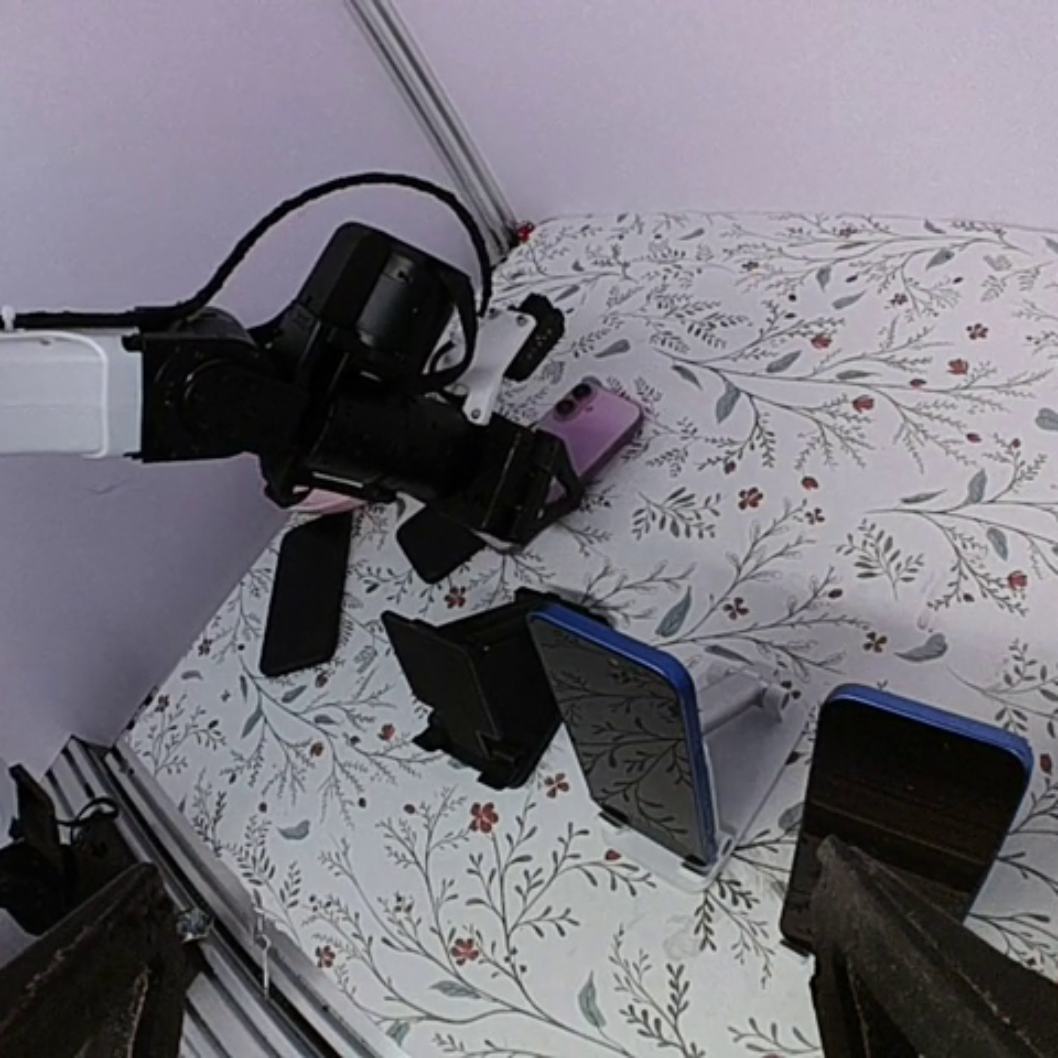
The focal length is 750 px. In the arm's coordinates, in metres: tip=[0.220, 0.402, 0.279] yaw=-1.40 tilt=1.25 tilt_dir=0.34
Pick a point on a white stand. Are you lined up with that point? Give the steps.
White stand: pixel (754, 721)
Where the gripper would land if it went straight down: (774, 1013)
Offset right in the picture ≈ 0.017 m (as if seen from straight overhead; perspective puts the point's pixel left of the landing spot)
Offset up in the picture ≈ 0.147 m
Picture right, in the arm's axes = (cos(yaw), sin(yaw)) = (cos(-1.40), sin(-1.40)) = (0.170, -0.985)
Picture up, in the arm's axes = (-sin(yaw), cos(yaw)) = (0.985, 0.170)
Move = offset right × picture right + offset up × picture up = 0.017 × (0.170, -0.985) + 0.147 × (0.985, 0.170) = (0.148, 0.008) m
Target = tip + move = (0.220, 0.402) + (0.148, 0.008) = (0.368, 0.410) m
Distance to move = √(0.148² + 0.008²) = 0.148 m
Lined up (within 0.02 m)? 0.148 ≥ 0.02, so no
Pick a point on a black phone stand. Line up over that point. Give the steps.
Black phone stand: pixel (474, 666)
Where the gripper would land if it went straight down: (774, 1013)
Offset right in the picture ≈ -0.096 m
Offset up in the picture ≈ 0.169 m
Picture right, in the arm's axes = (cos(yaw), sin(yaw)) = (cos(-1.40), sin(-1.40)) = (0.170, -0.985)
Picture up, in the arm's axes = (-sin(yaw), cos(yaw)) = (0.985, 0.170)
Move = offset right × picture right + offset up × picture up = -0.096 × (0.170, -0.985) + 0.169 × (0.985, 0.170) = (0.150, 0.123) m
Target = tip + move = (0.220, 0.402) + (0.150, 0.123) = (0.370, 0.525) m
Distance to move = √(0.150² + 0.123²) = 0.194 m
Lined up before moving (within 0.02 m)? 0.194 ≥ 0.02, so no
